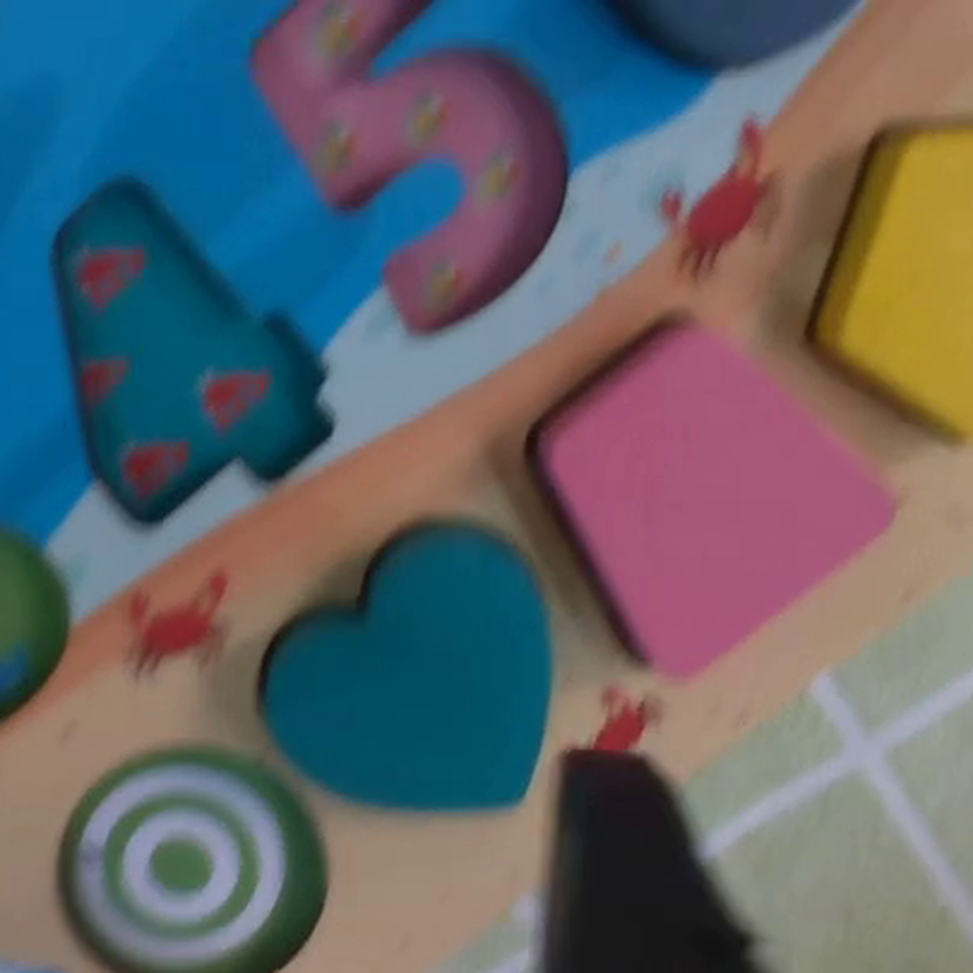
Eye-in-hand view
<question>width of the teal heart?
Options: 1.8 cm | 3.6 cm | 6.9 cm</question>
<answer>3.6 cm</answer>
<question>Let me check the distance from the yellow pentagon located at x=966, y=265 to the teal heart located at x=416, y=669.
Options: 3.6 cm | 1.7 cm | 0.8 cm | 7.8 cm</question>
<answer>7.8 cm</answer>
